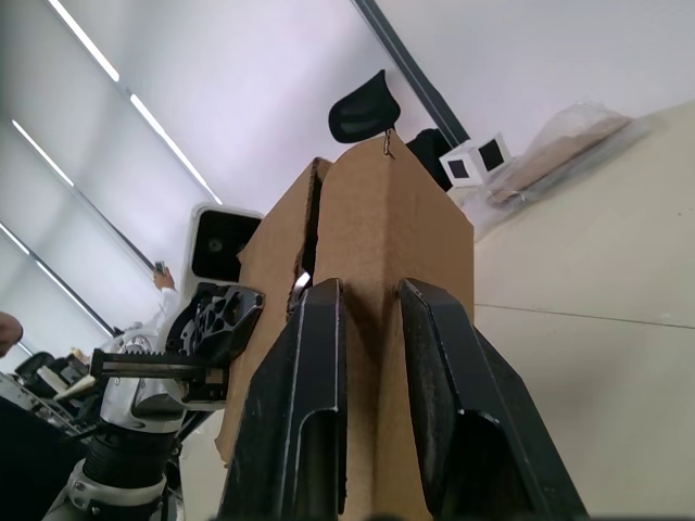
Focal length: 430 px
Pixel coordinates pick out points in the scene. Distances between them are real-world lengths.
The distance of the point at (x=415, y=79) from the point at (x=223, y=397) is about 1066 millimeters.
The distance of the point at (x=336, y=256) from the point at (x=238, y=352) is about 84 millimeters.
The distance of the point at (x=114, y=397) from the point at (x=679, y=339) is about 367 millimeters.
